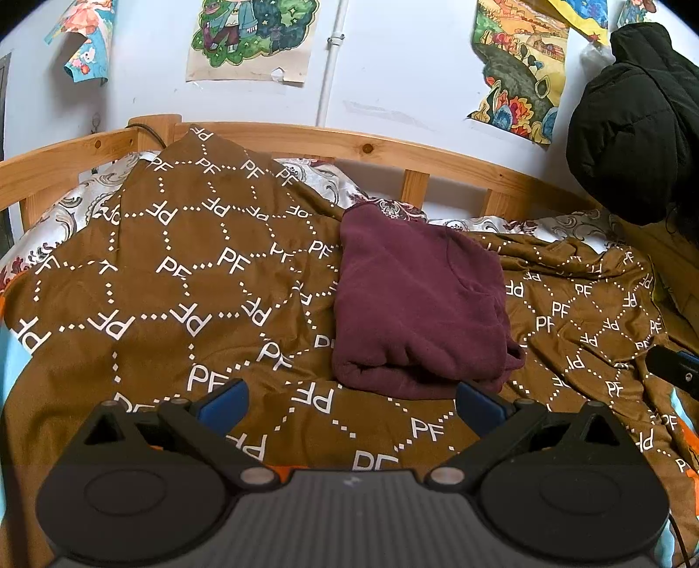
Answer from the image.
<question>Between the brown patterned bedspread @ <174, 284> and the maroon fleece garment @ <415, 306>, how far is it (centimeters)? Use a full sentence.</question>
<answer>The maroon fleece garment @ <415, 306> and the brown patterned bedspread @ <174, 284> are 22.4 centimeters apart.</answer>
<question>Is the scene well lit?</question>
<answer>Yes, the scene is brightly and clearly lit.</answer>
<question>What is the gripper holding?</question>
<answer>Nothing</answer>
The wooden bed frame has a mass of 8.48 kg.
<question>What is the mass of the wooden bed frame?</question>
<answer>The wooden bed frame has a mass of 8.48 kg.</answer>
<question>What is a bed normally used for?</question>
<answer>A bed is normally used for sleeping or resting.</answer>
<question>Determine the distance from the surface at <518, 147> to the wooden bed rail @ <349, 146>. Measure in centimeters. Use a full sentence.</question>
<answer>The surface at <518, 147> and the wooden bed rail @ <349, 146> sit about 40.1 centimeters from each other.</answer>
